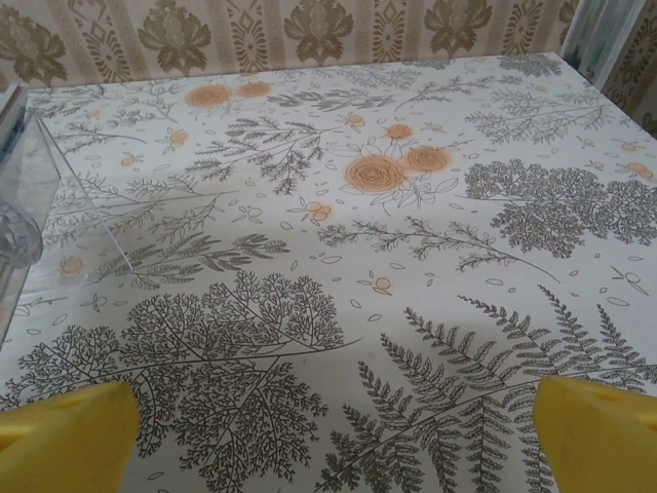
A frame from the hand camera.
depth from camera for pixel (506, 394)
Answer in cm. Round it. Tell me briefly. It's 17 cm away.
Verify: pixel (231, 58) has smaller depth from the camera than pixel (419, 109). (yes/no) No.
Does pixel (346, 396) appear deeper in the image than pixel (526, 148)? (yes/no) No.
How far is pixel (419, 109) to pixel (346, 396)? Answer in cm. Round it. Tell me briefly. Approximately 25 cm.
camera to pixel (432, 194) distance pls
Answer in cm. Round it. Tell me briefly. About 26 cm.
